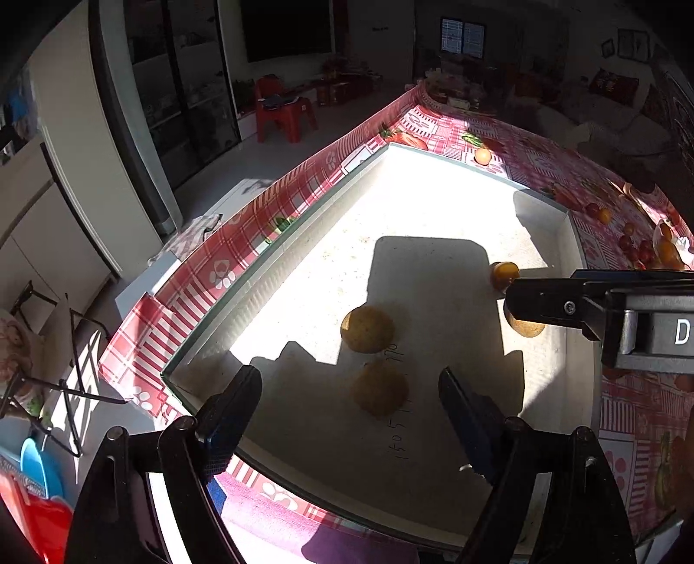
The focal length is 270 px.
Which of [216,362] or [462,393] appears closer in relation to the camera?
[462,393]

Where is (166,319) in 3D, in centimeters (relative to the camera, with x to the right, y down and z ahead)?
(-9.9, 1.3, 12.0)

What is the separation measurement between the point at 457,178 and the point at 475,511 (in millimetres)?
273

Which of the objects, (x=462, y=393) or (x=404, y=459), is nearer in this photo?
(x=462, y=393)

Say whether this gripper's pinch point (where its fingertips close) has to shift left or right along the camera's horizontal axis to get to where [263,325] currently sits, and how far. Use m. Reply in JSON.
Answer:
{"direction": "left", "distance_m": 0.051}

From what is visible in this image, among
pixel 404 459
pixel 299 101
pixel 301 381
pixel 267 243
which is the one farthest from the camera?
pixel 299 101

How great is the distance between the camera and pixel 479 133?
0.41m

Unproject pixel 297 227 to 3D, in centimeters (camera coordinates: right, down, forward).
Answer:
(-3.3, -4.4, 16.4)

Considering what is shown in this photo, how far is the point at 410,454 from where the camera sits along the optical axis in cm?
11.0

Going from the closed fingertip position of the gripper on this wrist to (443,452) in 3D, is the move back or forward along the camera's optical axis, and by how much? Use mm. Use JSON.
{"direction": "back", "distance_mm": 21}

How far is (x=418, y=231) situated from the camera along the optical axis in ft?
0.67

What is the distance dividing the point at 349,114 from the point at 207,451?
2818 millimetres

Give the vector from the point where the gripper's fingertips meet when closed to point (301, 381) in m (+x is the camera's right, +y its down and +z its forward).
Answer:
(-0.025, 0.010, 0.003)

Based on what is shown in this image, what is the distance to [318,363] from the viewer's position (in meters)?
0.14

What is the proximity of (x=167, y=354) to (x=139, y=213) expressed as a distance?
3.910ft

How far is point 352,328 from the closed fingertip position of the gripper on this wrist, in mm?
19

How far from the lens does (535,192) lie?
0.675ft

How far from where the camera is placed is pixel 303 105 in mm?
1644

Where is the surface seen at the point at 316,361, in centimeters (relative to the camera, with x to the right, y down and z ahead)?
(-1.8, 3.5, 14.0)

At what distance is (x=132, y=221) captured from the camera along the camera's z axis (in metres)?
0.86

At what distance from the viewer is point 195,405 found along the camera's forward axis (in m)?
0.10

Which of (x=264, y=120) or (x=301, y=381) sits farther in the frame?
(x=264, y=120)

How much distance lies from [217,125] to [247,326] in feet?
6.51

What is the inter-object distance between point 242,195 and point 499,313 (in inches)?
55.52

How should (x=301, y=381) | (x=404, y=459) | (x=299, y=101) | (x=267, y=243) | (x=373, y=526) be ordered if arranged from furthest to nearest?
(x=299, y=101)
(x=267, y=243)
(x=301, y=381)
(x=404, y=459)
(x=373, y=526)

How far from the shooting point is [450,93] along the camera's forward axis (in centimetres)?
138.6

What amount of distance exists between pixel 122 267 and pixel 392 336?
1297 millimetres
